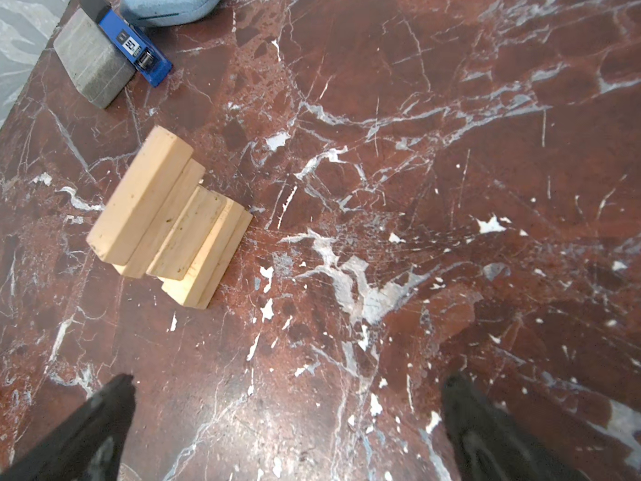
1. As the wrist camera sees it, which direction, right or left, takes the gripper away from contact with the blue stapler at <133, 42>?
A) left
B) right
B
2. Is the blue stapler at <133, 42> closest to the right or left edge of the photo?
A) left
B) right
A
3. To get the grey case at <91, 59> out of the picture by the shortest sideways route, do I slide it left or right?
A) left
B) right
A
